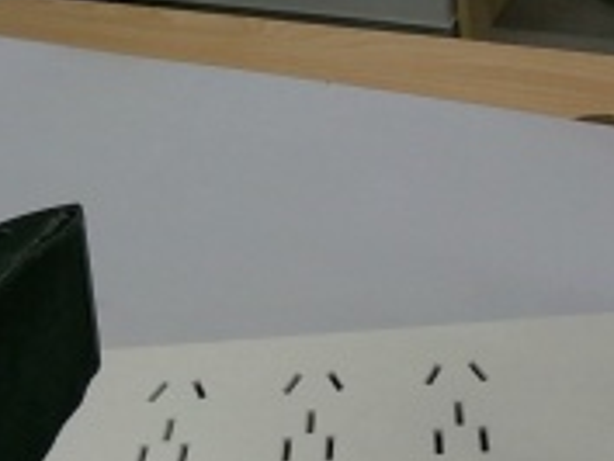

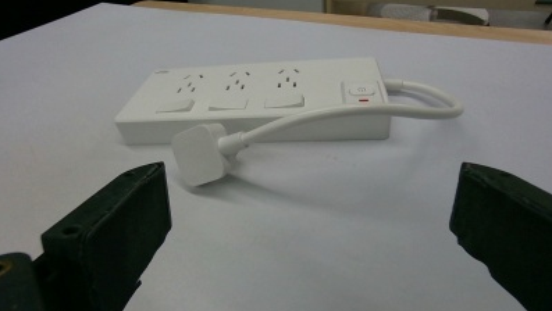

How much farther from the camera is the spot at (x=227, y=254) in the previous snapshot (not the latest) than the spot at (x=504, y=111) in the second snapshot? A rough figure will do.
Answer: 10 cm
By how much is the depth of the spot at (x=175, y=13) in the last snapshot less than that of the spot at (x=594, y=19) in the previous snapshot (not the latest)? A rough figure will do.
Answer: 106 cm
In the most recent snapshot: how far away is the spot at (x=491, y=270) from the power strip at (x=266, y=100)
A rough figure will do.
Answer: around 18 cm
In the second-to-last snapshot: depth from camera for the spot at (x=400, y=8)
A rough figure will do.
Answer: around 157 cm
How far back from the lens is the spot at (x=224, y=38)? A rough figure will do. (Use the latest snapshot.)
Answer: around 41 cm
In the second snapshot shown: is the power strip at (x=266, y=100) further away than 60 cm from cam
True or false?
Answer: false
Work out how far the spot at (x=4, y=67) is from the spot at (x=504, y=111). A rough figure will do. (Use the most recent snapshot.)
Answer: around 60 cm
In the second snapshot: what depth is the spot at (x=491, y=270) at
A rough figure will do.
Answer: around 8 cm
